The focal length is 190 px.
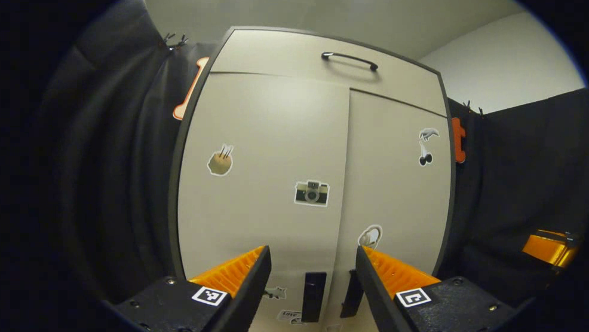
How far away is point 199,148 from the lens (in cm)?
24.0

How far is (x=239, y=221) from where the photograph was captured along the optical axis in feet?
0.751

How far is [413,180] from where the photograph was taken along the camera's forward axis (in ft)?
0.881

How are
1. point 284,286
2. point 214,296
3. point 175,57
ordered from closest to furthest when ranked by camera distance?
point 214,296 < point 284,286 < point 175,57

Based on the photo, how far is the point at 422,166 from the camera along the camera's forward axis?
0.275 m

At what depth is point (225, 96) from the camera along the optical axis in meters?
0.257

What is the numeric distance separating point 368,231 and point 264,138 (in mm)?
210

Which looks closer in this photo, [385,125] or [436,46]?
[385,125]

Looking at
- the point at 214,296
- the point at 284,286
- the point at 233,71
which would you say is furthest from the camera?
the point at 233,71

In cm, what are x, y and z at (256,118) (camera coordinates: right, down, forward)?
(-5.4, -7.5, 25.5)

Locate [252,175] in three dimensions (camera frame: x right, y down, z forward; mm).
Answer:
(-53, 14, 240)

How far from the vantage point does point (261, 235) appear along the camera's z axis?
228mm

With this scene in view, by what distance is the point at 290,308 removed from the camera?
21.3 cm

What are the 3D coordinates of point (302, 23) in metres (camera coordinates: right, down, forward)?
(0.026, -1.681, 1.457)

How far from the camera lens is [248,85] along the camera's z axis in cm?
26.3

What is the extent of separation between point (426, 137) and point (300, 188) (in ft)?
0.832

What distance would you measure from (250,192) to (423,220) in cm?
28.2

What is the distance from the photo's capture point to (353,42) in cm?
30.9

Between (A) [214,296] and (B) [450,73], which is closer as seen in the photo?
(A) [214,296]

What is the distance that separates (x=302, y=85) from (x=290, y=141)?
10.7cm

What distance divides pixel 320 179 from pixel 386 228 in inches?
5.35

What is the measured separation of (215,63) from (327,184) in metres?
0.295

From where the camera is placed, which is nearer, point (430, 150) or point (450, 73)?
point (430, 150)
